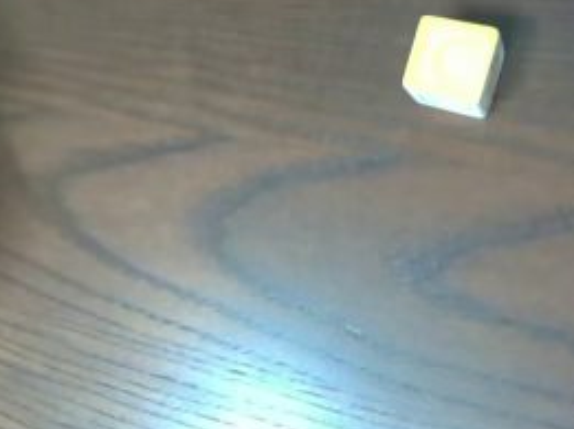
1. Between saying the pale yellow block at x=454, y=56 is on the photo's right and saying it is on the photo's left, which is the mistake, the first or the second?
the second
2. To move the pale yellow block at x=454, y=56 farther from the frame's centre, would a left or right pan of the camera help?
left
